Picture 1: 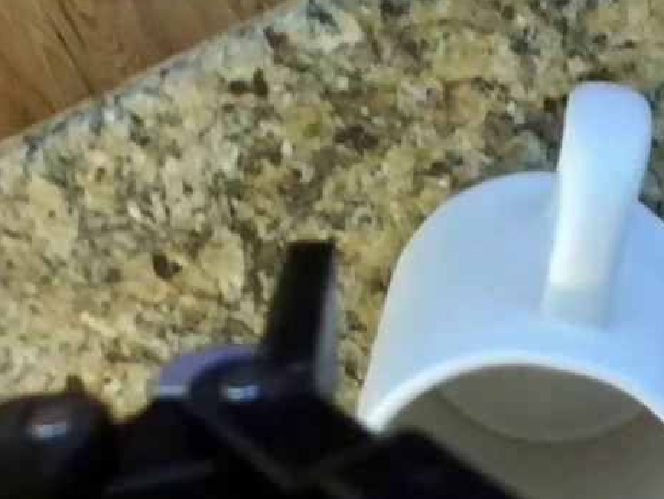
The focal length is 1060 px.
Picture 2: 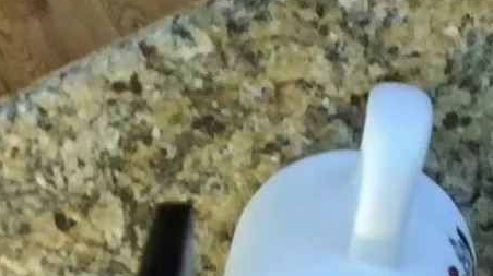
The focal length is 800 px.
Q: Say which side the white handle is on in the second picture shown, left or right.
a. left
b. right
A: b
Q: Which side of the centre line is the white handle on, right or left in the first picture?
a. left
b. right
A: b
